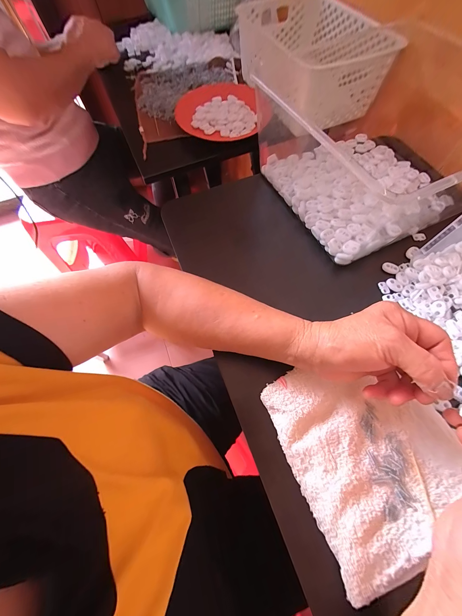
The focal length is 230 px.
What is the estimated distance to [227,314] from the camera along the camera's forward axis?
0.251 metres

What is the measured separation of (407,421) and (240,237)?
0.359m

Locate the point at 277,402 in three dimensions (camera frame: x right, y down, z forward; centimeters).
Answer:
(5.0, 10.3, 25.4)

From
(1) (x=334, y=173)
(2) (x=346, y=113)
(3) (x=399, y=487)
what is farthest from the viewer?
(2) (x=346, y=113)

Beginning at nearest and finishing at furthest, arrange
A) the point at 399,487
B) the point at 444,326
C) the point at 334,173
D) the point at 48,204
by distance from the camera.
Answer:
the point at 399,487 < the point at 444,326 < the point at 334,173 < the point at 48,204

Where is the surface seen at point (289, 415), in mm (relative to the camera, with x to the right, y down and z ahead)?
(61, 113, 246)

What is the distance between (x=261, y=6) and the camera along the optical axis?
53.7 centimetres

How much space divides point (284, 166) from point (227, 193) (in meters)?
0.115

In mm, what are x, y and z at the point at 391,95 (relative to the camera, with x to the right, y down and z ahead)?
(316, -418, 460)

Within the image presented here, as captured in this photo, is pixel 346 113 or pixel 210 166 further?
pixel 210 166

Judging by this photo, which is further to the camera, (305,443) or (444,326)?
(444,326)

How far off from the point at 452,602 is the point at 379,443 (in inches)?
4.39

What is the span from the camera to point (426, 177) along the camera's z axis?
416mm

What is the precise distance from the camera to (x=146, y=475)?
0.672ft

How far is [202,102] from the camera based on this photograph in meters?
0.519

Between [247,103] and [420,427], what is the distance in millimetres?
671

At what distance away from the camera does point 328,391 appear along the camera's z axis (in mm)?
261

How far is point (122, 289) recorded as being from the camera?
260 mm

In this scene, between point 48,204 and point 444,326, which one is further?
point 48,204

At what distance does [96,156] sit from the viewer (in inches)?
27.12

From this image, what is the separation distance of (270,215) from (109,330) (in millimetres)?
320

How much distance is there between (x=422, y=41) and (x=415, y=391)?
57.5 centimetres

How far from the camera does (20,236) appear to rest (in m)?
1.413
